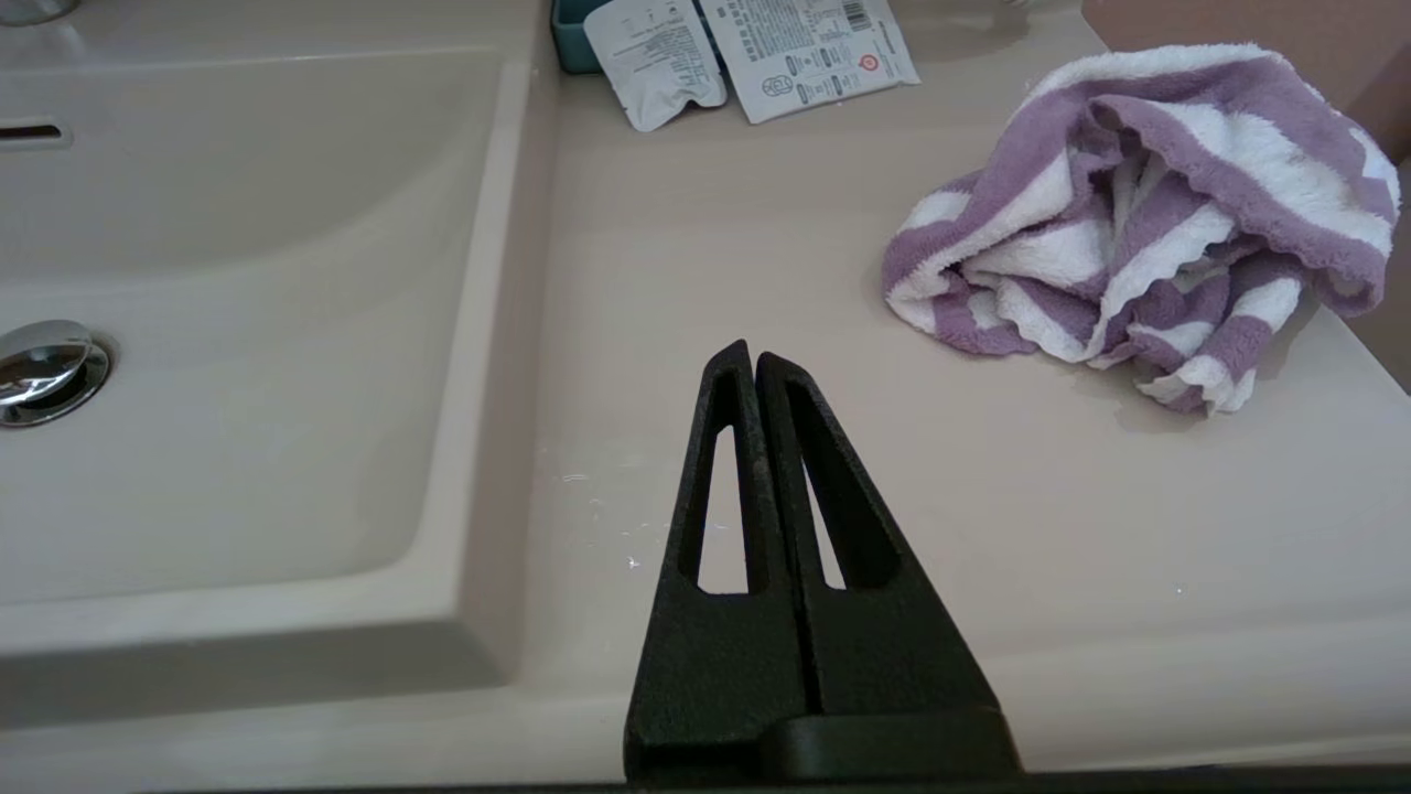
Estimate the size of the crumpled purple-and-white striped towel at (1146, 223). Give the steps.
Real size ≈ 13.3 cm
Opposite edges: (1108, 367), (1195, 45)
Apparent size = √((1195 - 1108)² + (367 - 45)²) = 334 px
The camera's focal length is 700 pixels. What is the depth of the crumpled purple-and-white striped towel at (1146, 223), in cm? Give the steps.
Distance = focal length · real size / apparent size = 700 · 13.3 / 334 = 27.9 cm
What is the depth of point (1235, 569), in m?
0.245
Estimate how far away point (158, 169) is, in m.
0.398
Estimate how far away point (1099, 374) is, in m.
0.296
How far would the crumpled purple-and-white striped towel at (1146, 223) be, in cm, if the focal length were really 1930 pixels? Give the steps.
Distance = focal length · real size / apparent size = 1930 · 13.3 / 334 = 76.9 cm
